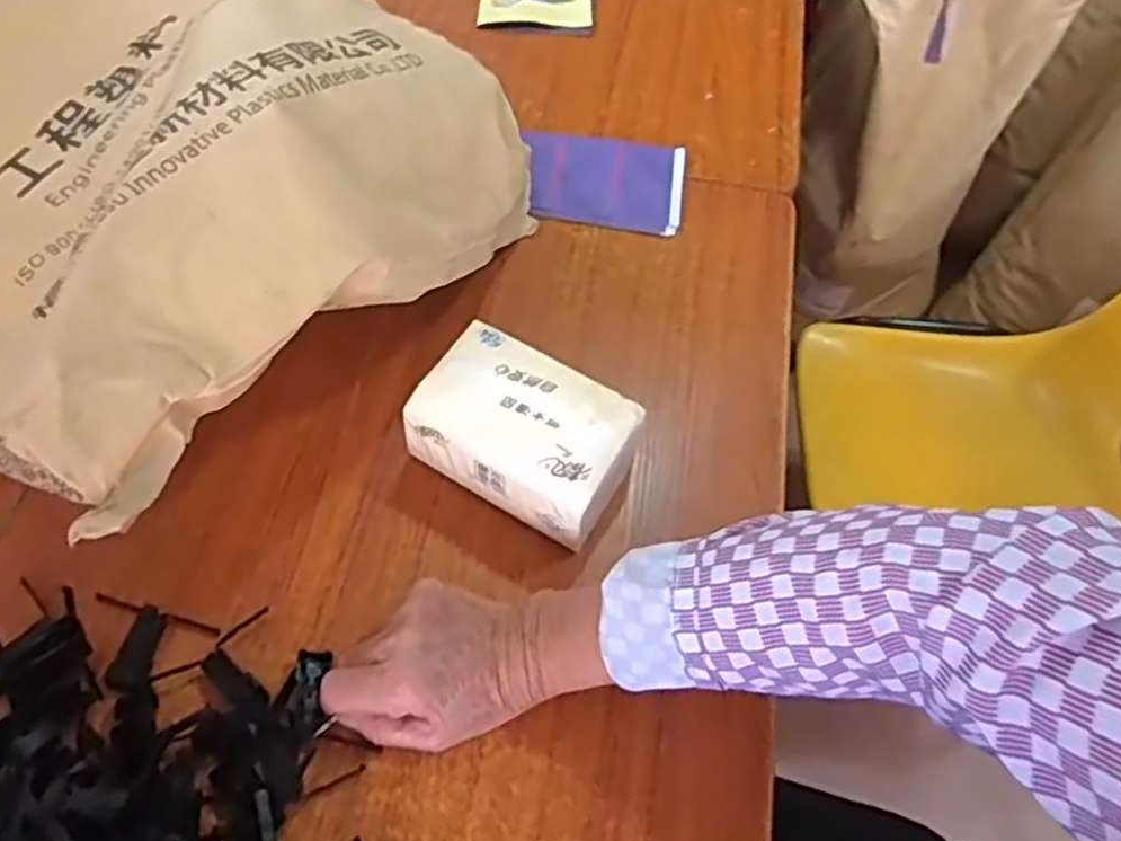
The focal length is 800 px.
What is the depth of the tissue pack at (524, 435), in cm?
53.1
